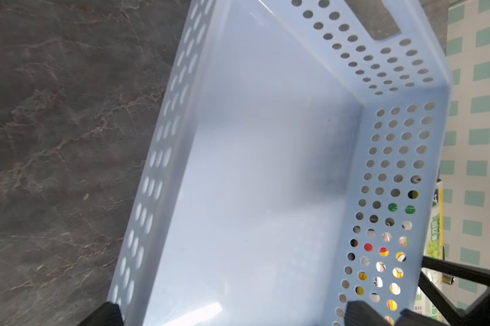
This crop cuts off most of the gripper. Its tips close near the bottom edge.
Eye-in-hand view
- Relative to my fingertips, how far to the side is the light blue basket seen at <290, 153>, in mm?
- Right 59 millimetres
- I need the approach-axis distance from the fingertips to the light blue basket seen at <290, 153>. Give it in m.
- Roughly 0.15 metres
